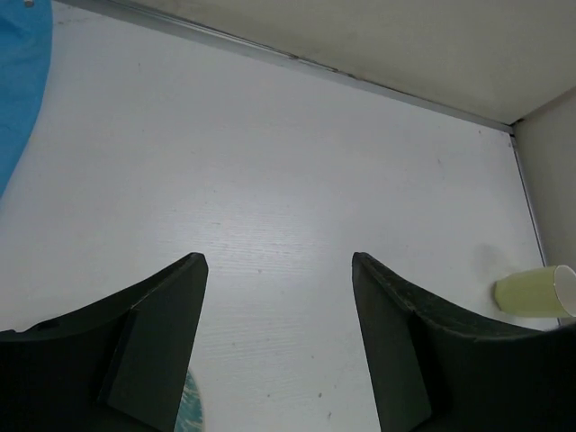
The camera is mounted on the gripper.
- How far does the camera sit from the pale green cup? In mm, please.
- 578 millimetres
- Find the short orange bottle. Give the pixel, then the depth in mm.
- Short orange bottle not visible
